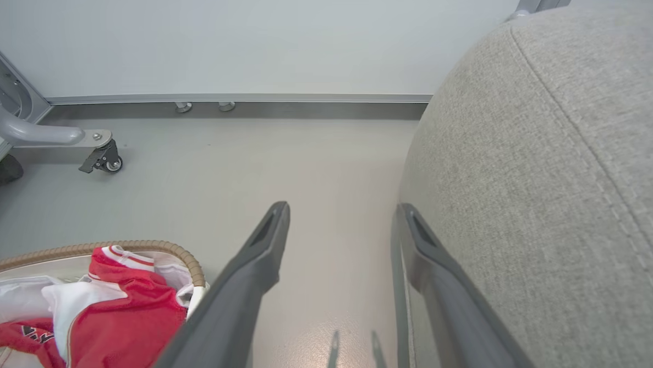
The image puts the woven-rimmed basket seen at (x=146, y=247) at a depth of 285 mm.
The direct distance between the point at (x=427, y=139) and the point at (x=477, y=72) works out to 66 mm.
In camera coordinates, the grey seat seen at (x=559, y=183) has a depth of 116 mm.
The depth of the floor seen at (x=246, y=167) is 540 mm.
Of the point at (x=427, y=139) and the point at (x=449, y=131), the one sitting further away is the point at (x=427, y=139).
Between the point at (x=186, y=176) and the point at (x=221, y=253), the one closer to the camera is the point at (x=221, y=253).
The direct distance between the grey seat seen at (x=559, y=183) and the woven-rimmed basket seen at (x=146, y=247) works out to 346 mm.
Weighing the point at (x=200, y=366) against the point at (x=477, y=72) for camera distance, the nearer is the point at (x=200, y=366).
